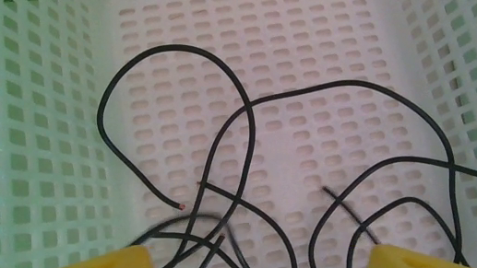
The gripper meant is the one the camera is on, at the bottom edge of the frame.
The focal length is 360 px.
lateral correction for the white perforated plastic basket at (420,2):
right
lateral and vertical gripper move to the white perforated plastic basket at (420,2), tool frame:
right 10.1cm; up 4.7cm
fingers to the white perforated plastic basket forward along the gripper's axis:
16.9cm
